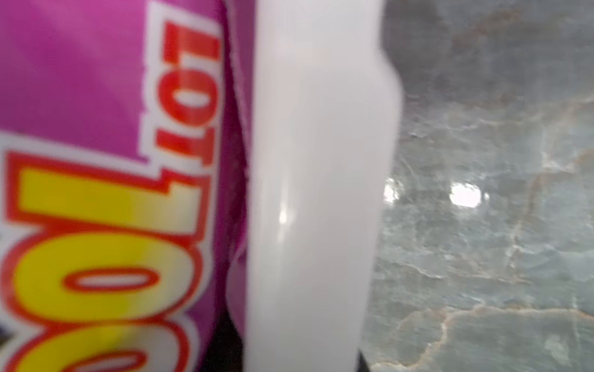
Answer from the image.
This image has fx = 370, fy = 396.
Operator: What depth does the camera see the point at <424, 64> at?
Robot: Around 13.4 centimeters
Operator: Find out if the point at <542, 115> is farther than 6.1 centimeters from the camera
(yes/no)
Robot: Yes
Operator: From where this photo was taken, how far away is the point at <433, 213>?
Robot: Around 15.9 centimeters
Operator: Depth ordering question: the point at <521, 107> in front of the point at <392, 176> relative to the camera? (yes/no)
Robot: Yes
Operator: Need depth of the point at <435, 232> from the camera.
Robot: Around 16.3 centimeters
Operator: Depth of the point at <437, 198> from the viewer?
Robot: Around 15.6 centimeters
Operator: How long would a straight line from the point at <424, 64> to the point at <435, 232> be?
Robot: Around 6.6 centimeters
